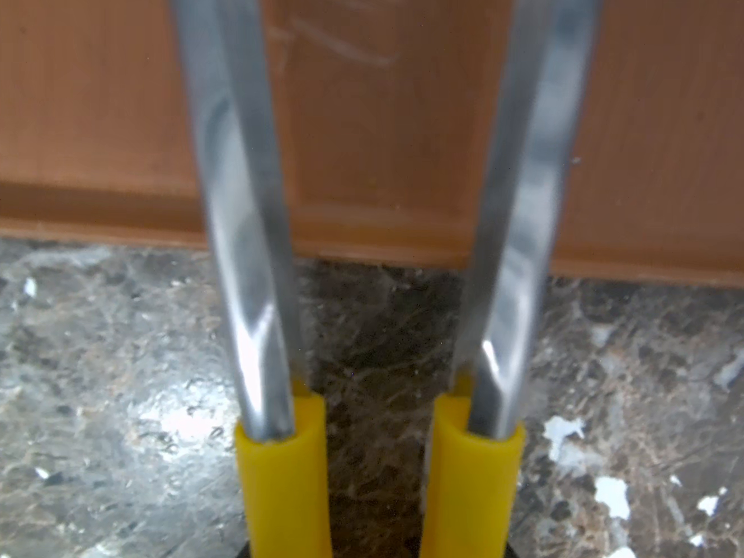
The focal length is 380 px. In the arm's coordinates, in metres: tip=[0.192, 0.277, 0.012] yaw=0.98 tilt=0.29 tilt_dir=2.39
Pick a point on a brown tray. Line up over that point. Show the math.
Brown tray: pixel (13, 120)
Where the gripper would land: (373, 524)
Gap right in the picture ≈ -0.069 m
Gap up in the picture ≈ 0.089 m
Picture right, in the arm's axes = (cos(yaw), sin(yaw)) = (cos(0.98), sin(0.98)) = (0.557, 0.830)
Picture up, in the arm's axes = (-sin(yaw), cos(yaw)) = (-0.830, 0.557)
Move = gap right × picture right + gap up × picture up = -0.069 × (0.557, 0.830) + 0.089 × (-0.830, 0.557) = (-0.112, -0.008) m
Goal = tip + move = (0.192, 0.277) + (-0.112, -0.008) = (0.080, 0.269) m
Length of the move = √((-0.112)² + (-0.008)²) = 0.112 m
Lined up to begin with (within 0.02 m)? 0.112 ≥ 0.02, so no
